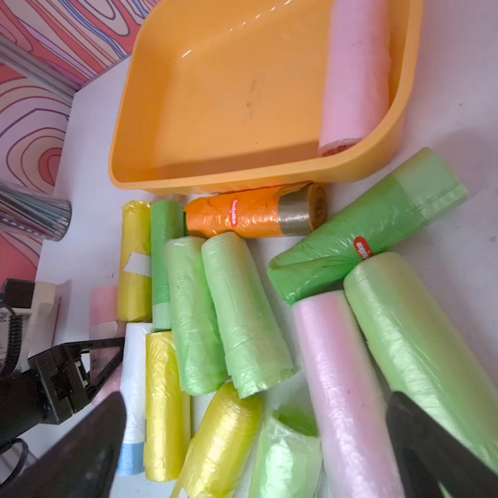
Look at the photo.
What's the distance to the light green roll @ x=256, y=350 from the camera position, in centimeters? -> Roughly 23.2 cm.
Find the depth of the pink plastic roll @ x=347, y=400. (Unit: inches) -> Roughly 7.3 in.
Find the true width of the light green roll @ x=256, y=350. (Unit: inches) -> Roughly 1.9 in.
